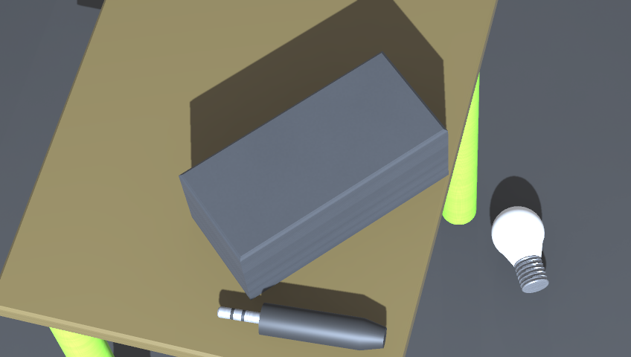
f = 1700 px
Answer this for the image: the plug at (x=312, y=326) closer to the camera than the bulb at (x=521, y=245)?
Yes

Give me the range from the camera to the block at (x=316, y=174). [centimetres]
The block at (x=316, y=174) sits about 51.5 cm away.

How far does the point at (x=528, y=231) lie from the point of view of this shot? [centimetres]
70.3 cm from the camera.

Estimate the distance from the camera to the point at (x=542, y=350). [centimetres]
That's 70.1 cm.

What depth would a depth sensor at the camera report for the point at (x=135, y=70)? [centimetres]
Depth: 57.3 cm.

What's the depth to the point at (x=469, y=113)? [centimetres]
Estimated at 64.4 cm.

